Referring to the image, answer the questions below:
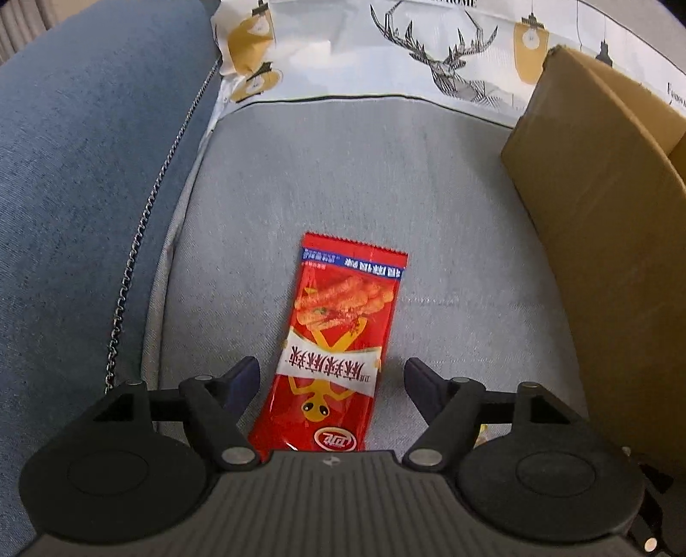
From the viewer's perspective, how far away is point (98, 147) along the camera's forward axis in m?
0.116

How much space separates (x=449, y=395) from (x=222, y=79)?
1.292 ft

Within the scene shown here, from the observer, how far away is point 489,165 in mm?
239

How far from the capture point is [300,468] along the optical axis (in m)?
0.058

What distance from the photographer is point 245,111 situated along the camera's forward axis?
0.267m

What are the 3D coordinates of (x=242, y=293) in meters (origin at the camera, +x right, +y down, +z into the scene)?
(-0.056, 0.003, 0.187)

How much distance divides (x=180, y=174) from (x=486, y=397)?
248 mm

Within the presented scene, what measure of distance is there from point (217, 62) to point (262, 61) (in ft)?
0.182

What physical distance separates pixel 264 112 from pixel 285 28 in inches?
6.67

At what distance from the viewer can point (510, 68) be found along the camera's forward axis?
1.049 ft

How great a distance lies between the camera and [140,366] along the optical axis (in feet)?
0.519

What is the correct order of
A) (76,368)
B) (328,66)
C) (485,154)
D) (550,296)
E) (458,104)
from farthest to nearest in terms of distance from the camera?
(328,66), (458,104), (485,154), (550,296), (76,368)

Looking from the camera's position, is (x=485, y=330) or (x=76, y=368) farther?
(x=485, y=330)

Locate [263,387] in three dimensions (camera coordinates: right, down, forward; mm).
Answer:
(-38, 53, 162)

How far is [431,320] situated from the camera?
180mm

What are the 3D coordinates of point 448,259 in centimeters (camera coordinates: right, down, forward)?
(7.3, -1.8, 19.7)

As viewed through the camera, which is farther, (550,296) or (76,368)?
(550,296)

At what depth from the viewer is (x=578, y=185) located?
0.158 meters

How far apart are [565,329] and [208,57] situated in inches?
15.71

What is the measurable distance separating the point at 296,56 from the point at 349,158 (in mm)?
193

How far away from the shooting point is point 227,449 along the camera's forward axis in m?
0.061

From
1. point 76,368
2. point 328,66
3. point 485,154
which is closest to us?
point 76,368

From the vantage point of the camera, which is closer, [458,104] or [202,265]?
[202,265]
